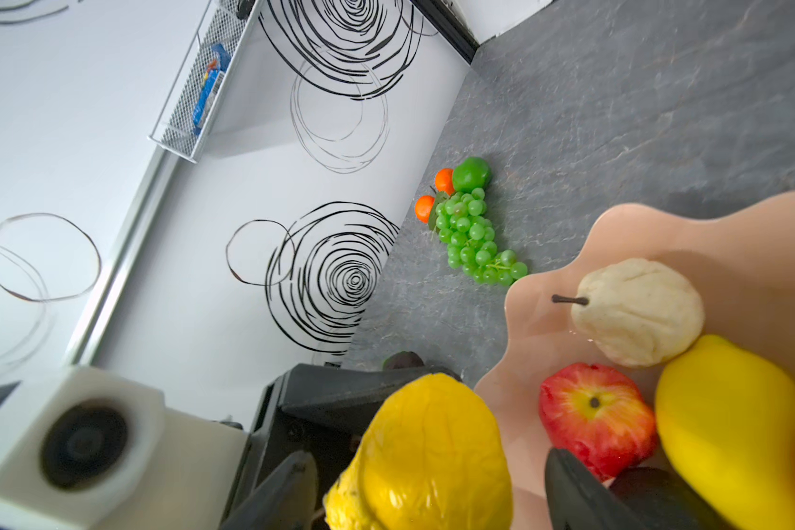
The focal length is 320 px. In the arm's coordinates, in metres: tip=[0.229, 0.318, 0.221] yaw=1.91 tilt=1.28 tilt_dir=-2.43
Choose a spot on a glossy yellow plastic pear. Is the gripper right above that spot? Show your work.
Glossy yellow plastic pear: pixel (433, 445)
Where the gripper would land: (636, 493)
Error right in the image ≈ 0.009 m, after correcting for the viewing angle (in raw pixels, the point is left of the landing spot)
Error up in the image ≈ 0.003 m
Image right, in the arm's axes = (cos(yaw), sin(yaw)) = (cos(1.91), sin(1.91)) = (-0.333, 0.943)
Image up, in the arm's axes = (-sin(yaw), cos(yaw)) = (-0.943, -0.333)
Move = error right * image right + error up * image up = 0.009 * (-0.333, 0.943) + 0.003 * (-0.943, -0.333) = (-0.006, 0.007) m
Goal = tip + move = (0.229, 0.318) + (-0.006, 0.007) = (0.223, 0.325) m
Distance to move = sqrt((-0.006)^2 + 0.007^2) = 0.009 m
Lined up (within 0.02 m)? 0.009 < 0.02, so yes
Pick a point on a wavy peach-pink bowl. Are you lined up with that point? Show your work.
Wavy peach-pink bowl: pixel (674, 222)
Where the gripper would land: (636, 493)
Error right in the image ≈ 0.073 m
Error up in the image ≈ 0.138 m
Image right, in the arm's axes = (cos(yaw), sin(yaw)) = (cos(1.91), sin(1.91)) = (-0.333, 0.943)
Image up, in the arm's axes = (-sin(yaw), cos(yaw)) = (-0.943, -0.333)
Move = error right * image right + error up * image up = 0.073 * (-0.333, 0.943) + 0.138 * (-0.943, -0.333) = (-0.154, 0.023) m
Goal = tip + move = (0.229, 0.318) + (-0.154, 0.023) = (0.075, 0.341) m
Distance to move = sqrt((-0.154)^2 + 0.023^2) = 0.156 m
Lined up (within 0.02 m)? 0.156 >= 0.02, so no
